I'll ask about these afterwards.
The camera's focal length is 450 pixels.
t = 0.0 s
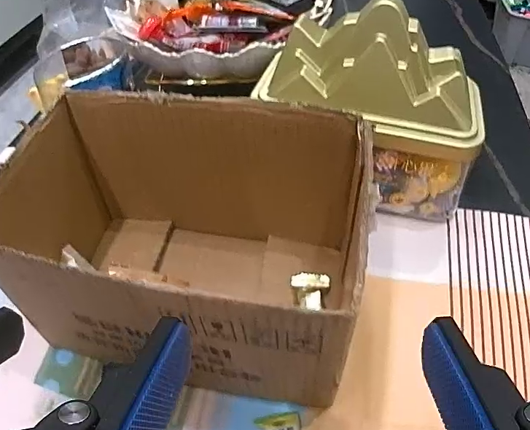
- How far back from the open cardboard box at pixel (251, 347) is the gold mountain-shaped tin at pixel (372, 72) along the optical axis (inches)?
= 4.5
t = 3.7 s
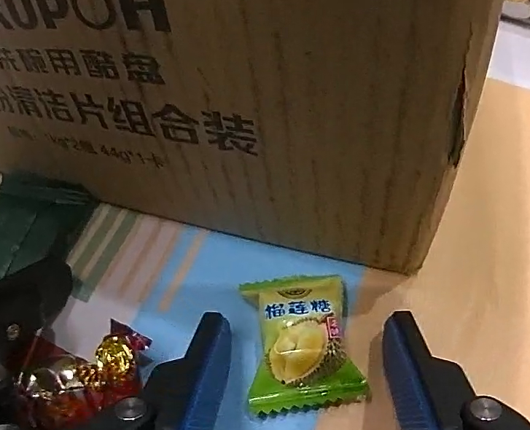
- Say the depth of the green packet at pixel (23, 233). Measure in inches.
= 6.0
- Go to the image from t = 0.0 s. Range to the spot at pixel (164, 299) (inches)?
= 8.0
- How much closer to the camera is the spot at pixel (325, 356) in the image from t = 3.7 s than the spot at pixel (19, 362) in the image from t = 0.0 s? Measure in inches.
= 8.5
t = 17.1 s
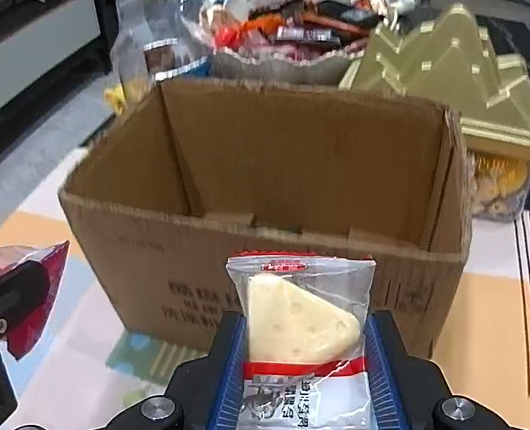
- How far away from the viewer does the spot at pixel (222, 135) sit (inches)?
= 14.2
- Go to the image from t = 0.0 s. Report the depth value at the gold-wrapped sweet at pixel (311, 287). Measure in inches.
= 13.6
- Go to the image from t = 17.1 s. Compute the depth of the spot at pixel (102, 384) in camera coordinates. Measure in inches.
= 12.4
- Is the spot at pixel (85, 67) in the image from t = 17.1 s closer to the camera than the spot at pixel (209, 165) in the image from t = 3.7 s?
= no
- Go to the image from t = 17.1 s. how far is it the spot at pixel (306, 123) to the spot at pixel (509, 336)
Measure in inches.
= 9.2
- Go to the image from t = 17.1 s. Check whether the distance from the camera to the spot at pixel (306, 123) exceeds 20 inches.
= no
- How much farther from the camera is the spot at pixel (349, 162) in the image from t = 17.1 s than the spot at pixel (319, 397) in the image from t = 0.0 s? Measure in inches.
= 2.6
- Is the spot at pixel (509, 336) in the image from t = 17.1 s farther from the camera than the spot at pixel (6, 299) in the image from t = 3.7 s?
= yes
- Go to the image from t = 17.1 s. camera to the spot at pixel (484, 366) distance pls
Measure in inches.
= 11.7
